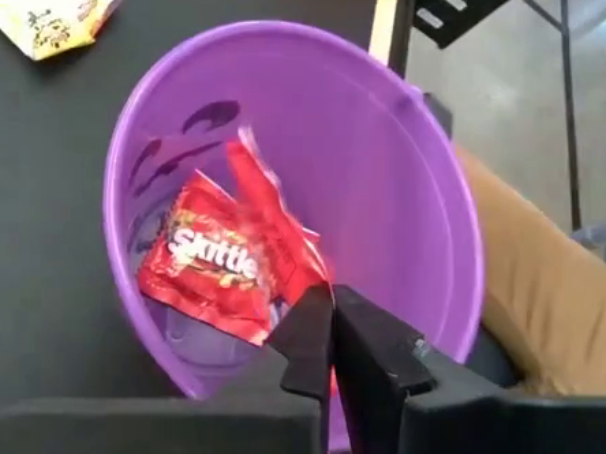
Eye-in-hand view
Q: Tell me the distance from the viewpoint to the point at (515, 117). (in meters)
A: 2.001 meters
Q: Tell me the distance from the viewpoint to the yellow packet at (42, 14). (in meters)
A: 0.215 meters
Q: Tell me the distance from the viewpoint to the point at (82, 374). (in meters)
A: 0.194 meters
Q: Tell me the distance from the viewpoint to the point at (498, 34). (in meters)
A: 2.126 meters
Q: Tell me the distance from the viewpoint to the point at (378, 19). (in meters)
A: 0.377 meters
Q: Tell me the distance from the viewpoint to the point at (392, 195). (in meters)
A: 0.204 meters
